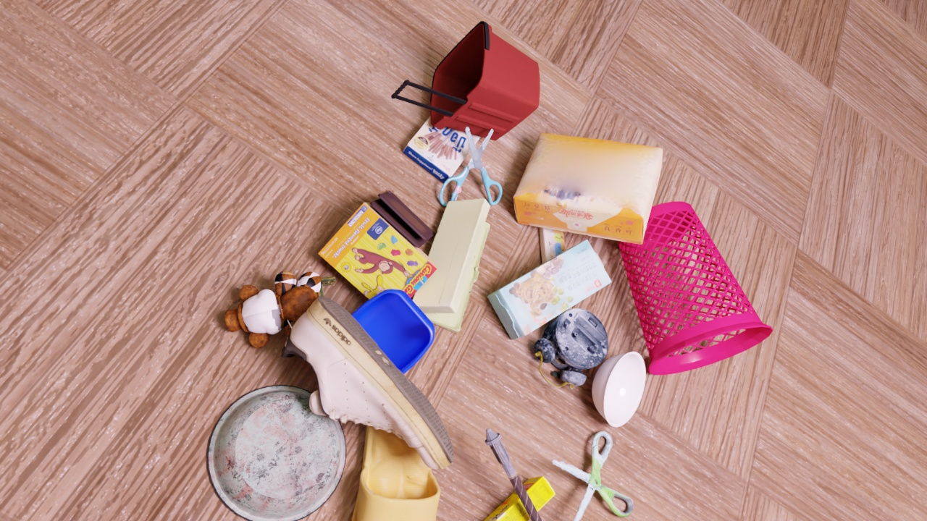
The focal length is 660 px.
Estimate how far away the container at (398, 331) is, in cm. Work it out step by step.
Edges: (372, 297), (423, 355)
True size ≈ 9.6 cm
Apparent size = √((423 − 372)² + (355 − 297)²) = 77 px
Distance from the camera = focal length × true size / apparent size = 660 × 9.6 / 77 = 82.3 cm
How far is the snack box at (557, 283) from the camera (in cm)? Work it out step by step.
Edges: (499, 319), (601, 261)
True size ≈ 17.1 cm
Apparent size = √((601 − 499)² + (319 − 261)²) = 117 px
Distance from the camera = focal length × true size / apparent size = 660 × 17.1 / 117 = 96.5 cm
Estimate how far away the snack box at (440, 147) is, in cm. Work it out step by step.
Edges: (419, 128), (464, 163)
True size ≈ 8.8 cm
Apparent size = √((464 − 419)² + (163 − 128)²) = 57 px
Distance from the camera = focal length × true size / apparent size = 660 × 8.8 / 57 = 101.9 cm
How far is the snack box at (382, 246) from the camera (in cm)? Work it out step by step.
Edges: (341, 227), (416, 293)
True size ≈ 13.1 cm
Apparent size = √((416 − 341)² + (293 − 227)²) = 100 px
Distance from the camera = focal length × true size / apparent size = 660 × 13.1 / 100 = 86.5 cm
